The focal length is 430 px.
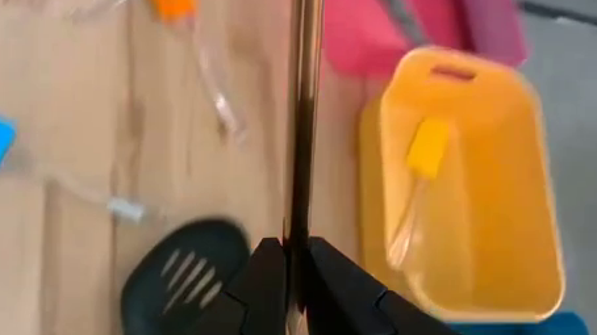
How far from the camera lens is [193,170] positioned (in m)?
0.322

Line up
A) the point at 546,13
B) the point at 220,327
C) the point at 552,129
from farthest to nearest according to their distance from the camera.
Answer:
the point at 546,13 → the point at 552,129 → the point at 220,327

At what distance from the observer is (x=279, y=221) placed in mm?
340

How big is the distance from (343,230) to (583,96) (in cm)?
221.4

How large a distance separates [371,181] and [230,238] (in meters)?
0.131

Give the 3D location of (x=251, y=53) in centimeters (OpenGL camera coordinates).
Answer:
(-4.1, 9.8, -37.3)

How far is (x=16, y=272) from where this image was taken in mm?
252

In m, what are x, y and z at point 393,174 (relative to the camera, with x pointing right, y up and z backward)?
(0.085, -0.006, -0.398)

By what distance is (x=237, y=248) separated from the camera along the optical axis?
0.291 metres

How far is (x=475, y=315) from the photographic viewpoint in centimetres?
29.6

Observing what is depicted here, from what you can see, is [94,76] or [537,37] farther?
[537,37]

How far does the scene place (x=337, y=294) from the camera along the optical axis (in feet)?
0.245

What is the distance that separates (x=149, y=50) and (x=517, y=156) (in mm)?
323

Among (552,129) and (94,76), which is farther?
(552,129)

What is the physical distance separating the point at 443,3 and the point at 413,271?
0.301 meters

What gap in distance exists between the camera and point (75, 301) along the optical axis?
263mm

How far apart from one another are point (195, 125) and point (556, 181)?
6.364ft

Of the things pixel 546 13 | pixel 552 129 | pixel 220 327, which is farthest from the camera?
pixel 546 13

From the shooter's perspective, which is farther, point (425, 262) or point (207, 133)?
point (425, 262)

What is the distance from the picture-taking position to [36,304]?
252 millimetres

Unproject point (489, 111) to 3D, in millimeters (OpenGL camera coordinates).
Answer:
(174, 51, -412)

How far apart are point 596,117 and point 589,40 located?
426 mm

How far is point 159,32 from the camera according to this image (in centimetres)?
34.1
